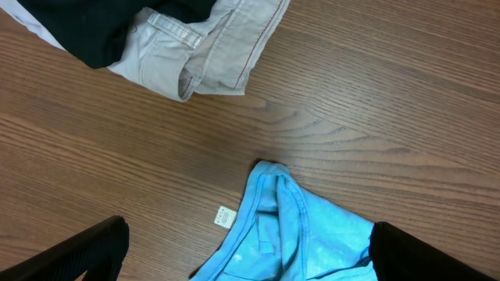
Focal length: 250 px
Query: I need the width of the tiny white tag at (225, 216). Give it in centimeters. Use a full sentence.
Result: The physical width of the tiny white tag at (225, 216) comes out to 2.5 centimeters.
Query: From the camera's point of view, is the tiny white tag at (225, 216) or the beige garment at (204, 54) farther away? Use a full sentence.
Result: For the beige garment at (204, 54) versus the tiny white tag at (225, 216), the deeper object is the tiny white tag.
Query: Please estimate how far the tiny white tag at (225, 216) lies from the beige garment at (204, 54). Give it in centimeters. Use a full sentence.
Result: The estimated distance from the beige garment at (204, 54) to the tiny white tag at (225, 216) is 21.0 centimeters.
